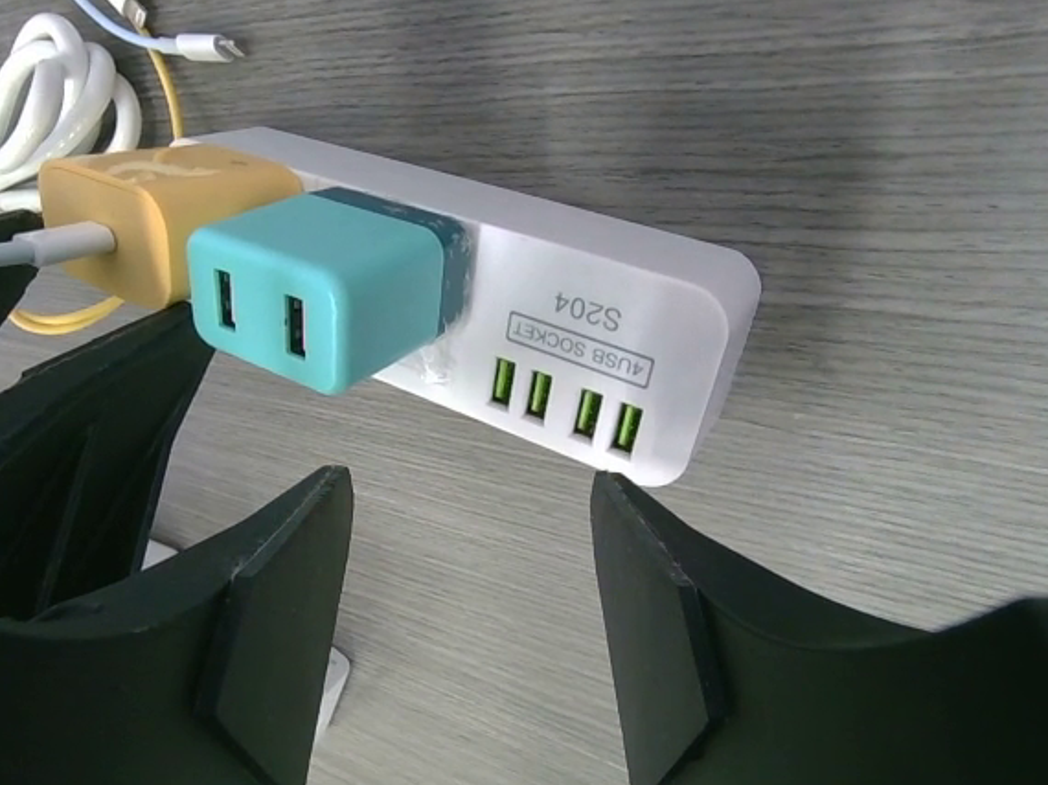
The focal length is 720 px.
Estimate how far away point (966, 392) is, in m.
0.149
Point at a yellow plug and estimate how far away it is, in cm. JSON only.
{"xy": [153, 195], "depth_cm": 14.5}
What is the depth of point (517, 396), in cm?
16.8
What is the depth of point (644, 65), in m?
0.156
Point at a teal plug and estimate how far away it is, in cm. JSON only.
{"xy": [320, 287], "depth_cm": 12.5}
